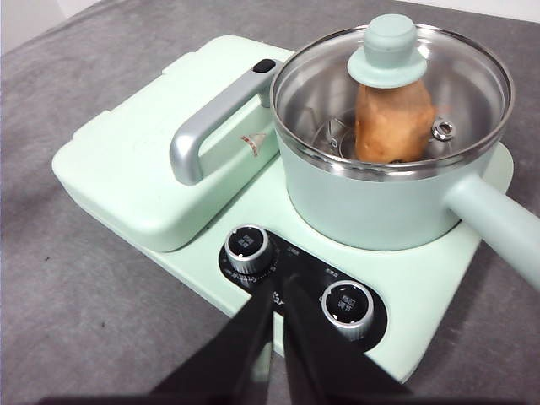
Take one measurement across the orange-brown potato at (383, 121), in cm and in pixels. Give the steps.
Real span ≈ 5.3 cm
Endpoints: (355, 121), (433, 121)
Span in pixels = 433 - 355 = 78 px
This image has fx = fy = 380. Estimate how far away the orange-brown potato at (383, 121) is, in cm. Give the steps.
Distance = focal length · real span / span in pixels = 380 · 5.3 / 78 = 25.8 cm
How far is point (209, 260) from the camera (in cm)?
29.6
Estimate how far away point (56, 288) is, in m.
0.364
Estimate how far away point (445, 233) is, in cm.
28.4
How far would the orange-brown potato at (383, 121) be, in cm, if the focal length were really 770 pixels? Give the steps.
Distance = focal length · real span / span in pixels = 770 · 5.3 / 78 = 52.3 cm
